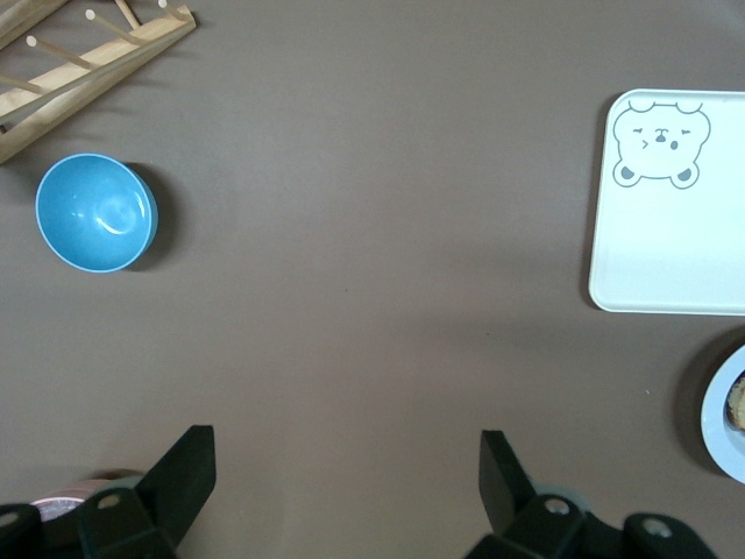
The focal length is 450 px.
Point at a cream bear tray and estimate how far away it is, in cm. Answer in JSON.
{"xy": [668, 247], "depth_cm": 56.0}
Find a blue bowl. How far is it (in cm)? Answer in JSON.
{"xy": [97, 212], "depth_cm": 54.8}
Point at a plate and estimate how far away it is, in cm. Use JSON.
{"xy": [723, 439], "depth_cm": 57.4}
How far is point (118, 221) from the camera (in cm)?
55.3
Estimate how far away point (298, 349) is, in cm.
59.0
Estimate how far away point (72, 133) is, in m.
0.550
